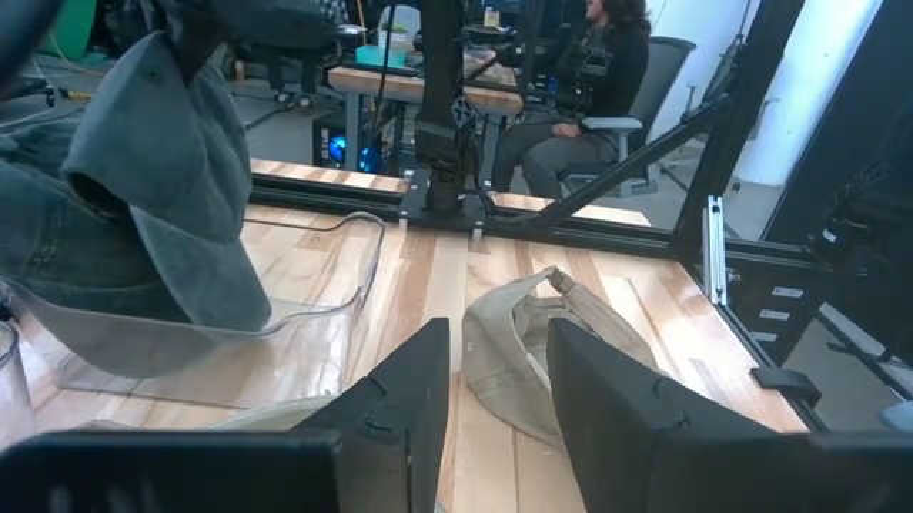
Q: How long is a straight line from the fingertips to the tan hat at (508, 315)?
a) 0.14 meters
b) 0.27 meters
c) 0.07 meters
A: b)
